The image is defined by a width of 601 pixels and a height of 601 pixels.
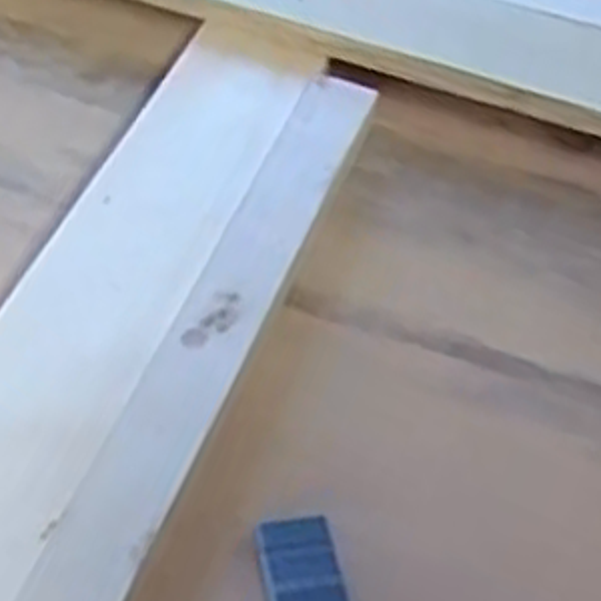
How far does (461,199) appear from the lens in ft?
2.08

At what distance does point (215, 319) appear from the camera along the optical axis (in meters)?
0.54

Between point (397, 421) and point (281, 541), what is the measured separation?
0.282 feet

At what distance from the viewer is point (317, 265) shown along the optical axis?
0.59m

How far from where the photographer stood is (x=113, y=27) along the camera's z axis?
67.7 centimetres

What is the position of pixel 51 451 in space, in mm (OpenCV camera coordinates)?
(-96, 58, 496)

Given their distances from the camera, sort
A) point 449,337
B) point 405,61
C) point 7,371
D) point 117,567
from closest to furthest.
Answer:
point 117,567, point 7,371, point 449,337, point 405,61

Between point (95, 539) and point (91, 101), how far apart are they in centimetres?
25.8

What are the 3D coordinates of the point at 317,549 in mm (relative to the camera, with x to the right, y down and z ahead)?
(6, 93, 490)

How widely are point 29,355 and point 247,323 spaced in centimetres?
9.1

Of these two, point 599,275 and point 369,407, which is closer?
point 369,407

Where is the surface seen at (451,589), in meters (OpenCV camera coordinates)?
(0.057, 0.109, 0.497)

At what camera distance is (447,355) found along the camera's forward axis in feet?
1.88

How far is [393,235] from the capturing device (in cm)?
61.8

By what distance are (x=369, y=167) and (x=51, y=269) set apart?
17.0 centimetres

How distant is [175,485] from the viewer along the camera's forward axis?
0.49 metres

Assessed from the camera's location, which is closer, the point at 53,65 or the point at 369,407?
the point at 369,407

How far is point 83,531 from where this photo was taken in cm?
47.7

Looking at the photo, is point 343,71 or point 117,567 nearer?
point 117,567

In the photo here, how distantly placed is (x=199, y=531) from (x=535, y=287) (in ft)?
0.69

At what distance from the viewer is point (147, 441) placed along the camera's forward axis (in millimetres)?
502

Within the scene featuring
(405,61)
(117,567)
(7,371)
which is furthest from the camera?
(405,61)

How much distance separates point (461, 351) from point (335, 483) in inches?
3.79
